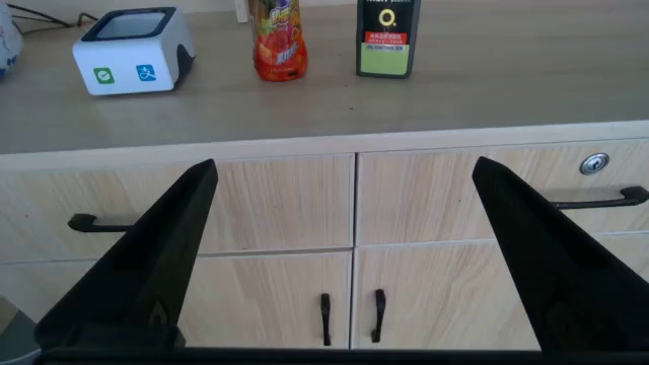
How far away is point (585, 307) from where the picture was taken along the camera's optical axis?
2.82 inches

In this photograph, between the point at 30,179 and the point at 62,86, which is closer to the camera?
the point at 30,179

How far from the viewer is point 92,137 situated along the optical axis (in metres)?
0.27

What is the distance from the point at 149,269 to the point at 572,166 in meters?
0.34

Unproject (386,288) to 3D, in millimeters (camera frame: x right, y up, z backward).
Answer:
(74, -126, -394)

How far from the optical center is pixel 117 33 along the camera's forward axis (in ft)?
1.12

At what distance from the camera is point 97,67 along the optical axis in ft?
1.02

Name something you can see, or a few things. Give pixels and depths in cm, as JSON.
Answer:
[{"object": "cabinet doors", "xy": [263, 294], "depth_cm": 39.7}]

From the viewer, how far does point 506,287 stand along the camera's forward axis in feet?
1.33

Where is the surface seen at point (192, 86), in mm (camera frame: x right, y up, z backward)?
(-133, 97, -330)

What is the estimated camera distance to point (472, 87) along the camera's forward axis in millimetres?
308

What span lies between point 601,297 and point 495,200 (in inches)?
1.72

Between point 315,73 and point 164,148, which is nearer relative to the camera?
point 164,148

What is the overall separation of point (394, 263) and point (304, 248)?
101 millimetres

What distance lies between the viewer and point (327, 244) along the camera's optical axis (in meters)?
0.33

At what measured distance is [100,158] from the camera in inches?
9.97

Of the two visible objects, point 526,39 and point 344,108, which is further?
point 526,39

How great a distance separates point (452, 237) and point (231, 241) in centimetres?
22.3
